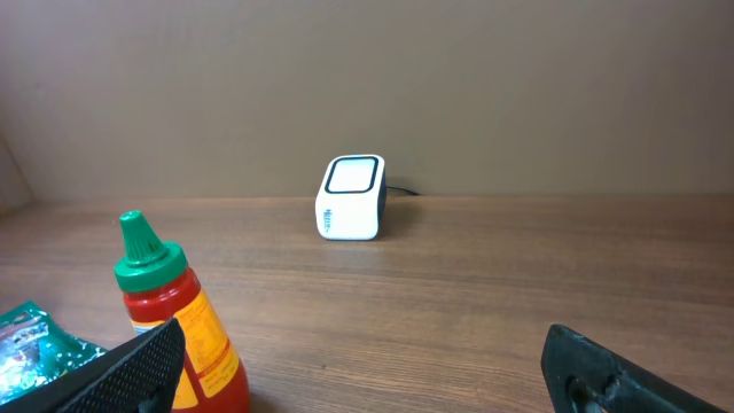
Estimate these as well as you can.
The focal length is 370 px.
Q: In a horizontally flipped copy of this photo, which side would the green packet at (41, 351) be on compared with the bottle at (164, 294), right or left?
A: right
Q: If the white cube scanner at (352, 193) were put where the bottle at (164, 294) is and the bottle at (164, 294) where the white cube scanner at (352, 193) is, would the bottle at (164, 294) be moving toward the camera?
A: no
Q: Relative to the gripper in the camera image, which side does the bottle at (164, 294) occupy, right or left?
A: left
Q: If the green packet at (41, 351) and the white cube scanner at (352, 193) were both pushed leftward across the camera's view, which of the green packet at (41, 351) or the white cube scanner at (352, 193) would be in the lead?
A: the green packet
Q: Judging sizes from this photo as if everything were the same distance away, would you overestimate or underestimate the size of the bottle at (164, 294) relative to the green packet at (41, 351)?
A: overestimate
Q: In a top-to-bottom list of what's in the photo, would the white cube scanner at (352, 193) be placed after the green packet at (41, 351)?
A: no
